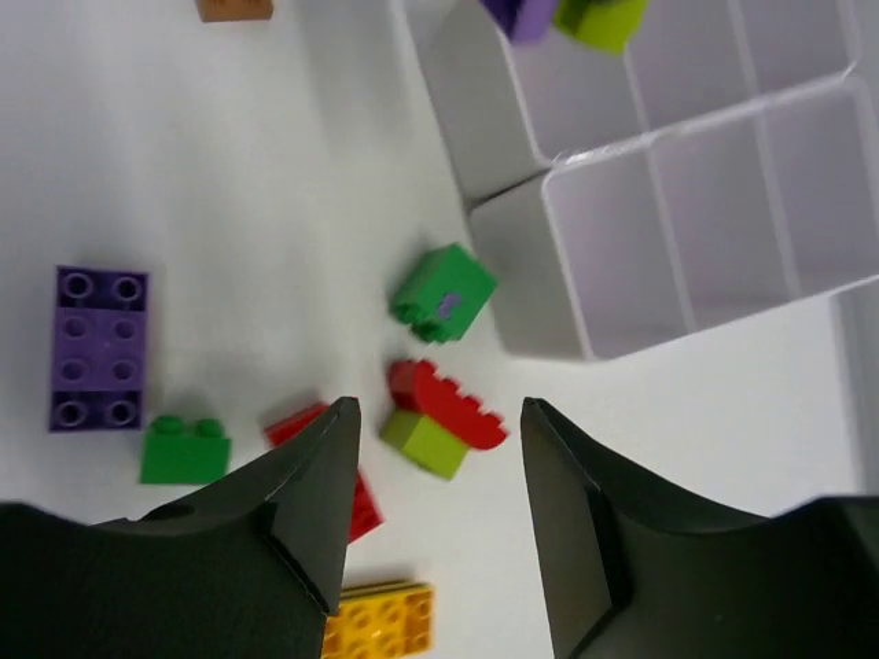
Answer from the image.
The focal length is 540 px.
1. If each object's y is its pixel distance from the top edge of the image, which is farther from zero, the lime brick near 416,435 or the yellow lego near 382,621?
the yellow lego
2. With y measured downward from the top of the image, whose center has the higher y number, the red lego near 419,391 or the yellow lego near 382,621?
the yellow lego
